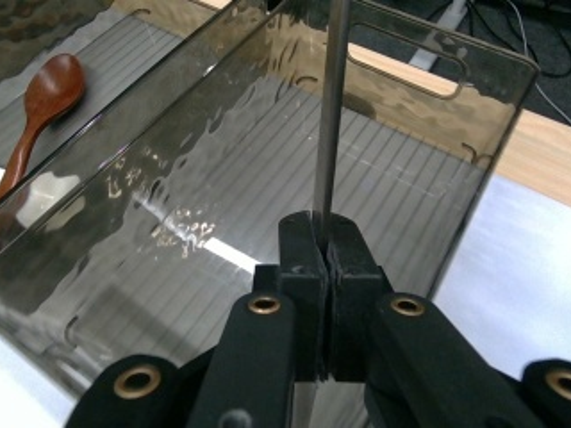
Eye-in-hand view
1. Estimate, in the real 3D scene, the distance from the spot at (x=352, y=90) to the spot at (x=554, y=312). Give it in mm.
196 millimeters
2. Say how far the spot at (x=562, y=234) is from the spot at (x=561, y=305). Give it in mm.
49 millimeters
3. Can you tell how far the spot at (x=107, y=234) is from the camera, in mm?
205 millimeters
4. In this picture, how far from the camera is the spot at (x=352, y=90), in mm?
297 millimeters
